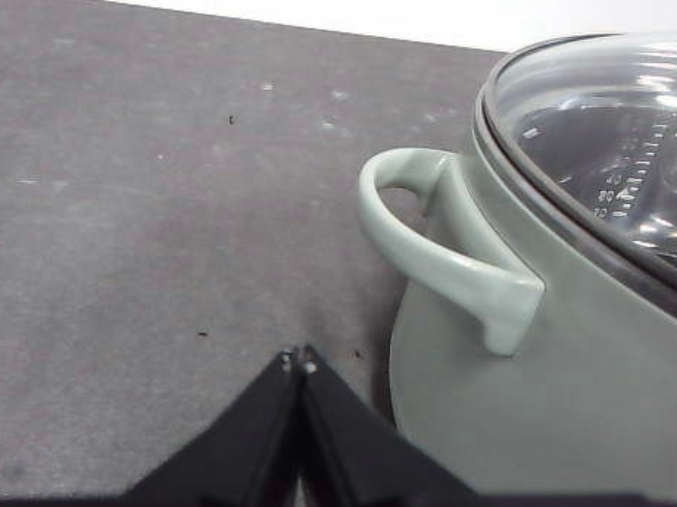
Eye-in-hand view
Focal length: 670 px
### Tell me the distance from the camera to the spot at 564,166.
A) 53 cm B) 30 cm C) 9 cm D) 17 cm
B)

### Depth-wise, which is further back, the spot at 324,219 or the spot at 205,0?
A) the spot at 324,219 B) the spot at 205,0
B)

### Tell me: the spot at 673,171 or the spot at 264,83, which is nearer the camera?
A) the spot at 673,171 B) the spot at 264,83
A)

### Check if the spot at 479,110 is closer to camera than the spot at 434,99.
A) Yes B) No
A)

